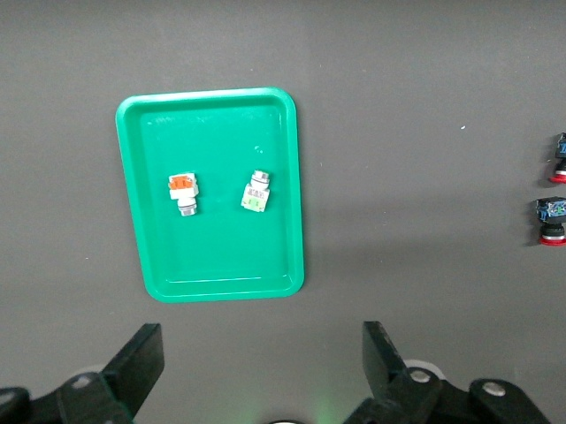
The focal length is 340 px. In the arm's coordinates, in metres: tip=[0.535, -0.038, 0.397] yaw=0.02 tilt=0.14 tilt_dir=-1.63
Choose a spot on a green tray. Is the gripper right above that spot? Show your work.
Green tray: pixel (226, 252)
Going straight down, the gripper lands at: (281, 198)
Gap right in the image ≈ -0.095 m
Gap up in the image ≈ -0.091 m
Image right, in the arm's axes = (cos(yaw), sin(yaw)) = (cos(0.02), sin(0.02)) = (1.000, 0.020)
Image up, in the arm's axes = (-sin(yaw), cos(yaw)) = (-0.020, 1.000)
Move = gap right × image right + gap up × image up = -0.095 × (1.000, 0.020) + (-0.091) × (-0.020, 1.000) = (-0.093, -0.093) m
Target = tip + move = (0.535, -0.038) + (-0.093, -0.093) = (0.442, -0.131) m
Length of the move = √((-0.093)² + (-0.093)²) = 0.132 m
Lined up (within 0.02 m)? 0.132 ≥ 0.02, so no
